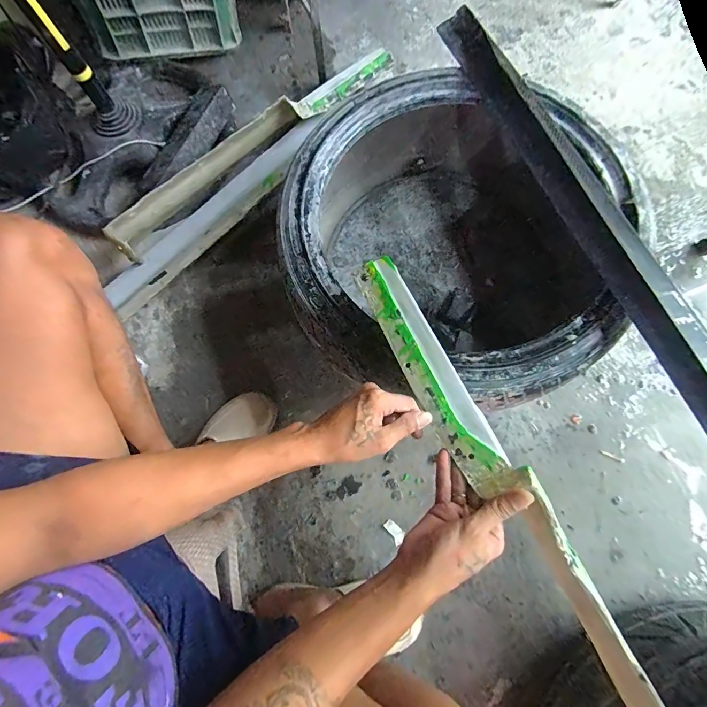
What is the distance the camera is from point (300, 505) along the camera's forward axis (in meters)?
0.707

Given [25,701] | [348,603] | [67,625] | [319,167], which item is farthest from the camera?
[319,167]

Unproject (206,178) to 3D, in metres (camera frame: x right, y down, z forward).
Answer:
(-0.310, -0.368, 0.799)

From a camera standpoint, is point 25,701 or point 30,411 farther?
point 30,411

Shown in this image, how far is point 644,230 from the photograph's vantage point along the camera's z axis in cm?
57.0

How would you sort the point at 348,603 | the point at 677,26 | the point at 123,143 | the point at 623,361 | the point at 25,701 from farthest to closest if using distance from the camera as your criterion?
the point at 677,26 > the point at 123,143 > the point at 623,361 > the point at 348,603 > the point at 25,701

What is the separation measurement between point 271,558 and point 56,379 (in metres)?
0.475

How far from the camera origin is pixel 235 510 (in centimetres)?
69.5

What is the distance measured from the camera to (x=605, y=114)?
909 millimetres

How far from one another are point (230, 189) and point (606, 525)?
1.026m

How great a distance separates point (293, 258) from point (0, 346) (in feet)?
1.176

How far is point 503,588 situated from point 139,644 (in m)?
0.584

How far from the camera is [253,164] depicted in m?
0.872

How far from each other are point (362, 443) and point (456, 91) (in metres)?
0.639

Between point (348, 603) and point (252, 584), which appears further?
point (252, 584)

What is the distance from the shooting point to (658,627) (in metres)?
0.557

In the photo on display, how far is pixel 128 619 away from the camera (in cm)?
33.7

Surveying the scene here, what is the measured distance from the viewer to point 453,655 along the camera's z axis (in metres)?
0.634

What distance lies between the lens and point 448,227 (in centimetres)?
85.0

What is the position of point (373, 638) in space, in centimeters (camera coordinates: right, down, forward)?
(1.7, 24.5, 32.5)

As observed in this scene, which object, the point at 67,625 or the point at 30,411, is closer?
the point at 67,625

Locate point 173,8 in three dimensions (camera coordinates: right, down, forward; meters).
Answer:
(-0.412, -0.791, 0.869)

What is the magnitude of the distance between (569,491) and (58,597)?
2.466ft
